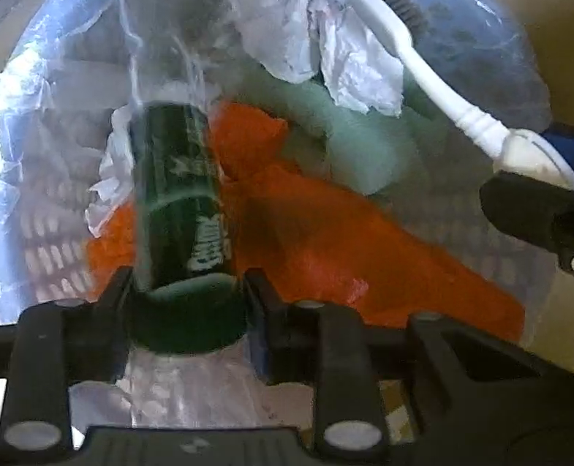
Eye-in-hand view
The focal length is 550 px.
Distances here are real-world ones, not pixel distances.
(1) Say how far the point at <220, 317> is from the point at <64, 442>. A rough figure will do.
Solution: 7 centimetres
(2) Say how far the point at <111, 349> is from the point at <272, 368>. A rough figure will do.
Solution: 3 centimetres
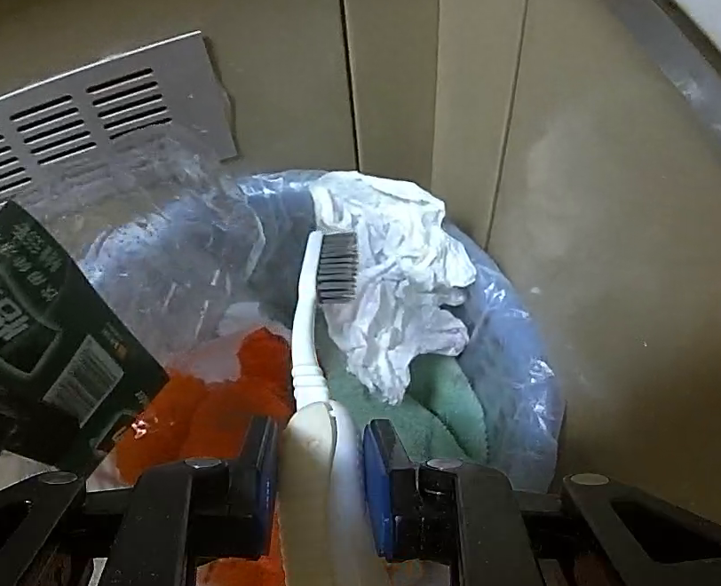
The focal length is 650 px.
(3) Say how far the point at <574, 140> is from the point at <214, 24>. A rough figure will do.
Solution: 15 centimetres
(4) Say how far the point at <711, 283> is from the point at <400, 551>. A rough figure will do.
Solution: 11 centimetres
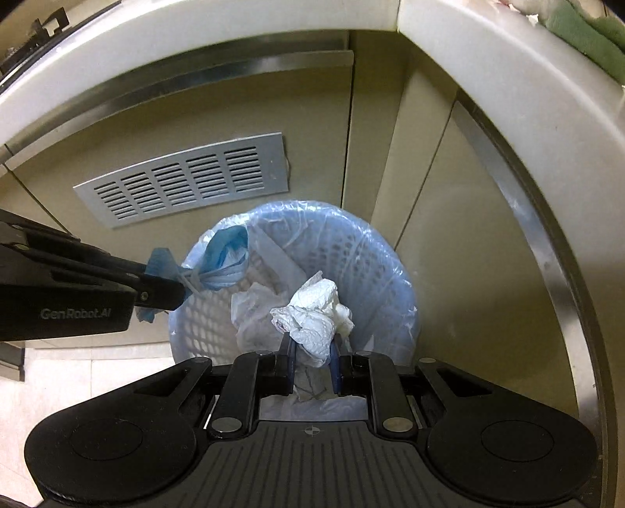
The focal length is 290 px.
(5) Say how far the point at <115, 194> is from the point at <473, 66>. A rough figure will do.
Solution: 32 centimetres
(6) Say how far the point at <228, 212> is from the point at <274, 227>. A rough figure will do.
Solution: 5 centimetres
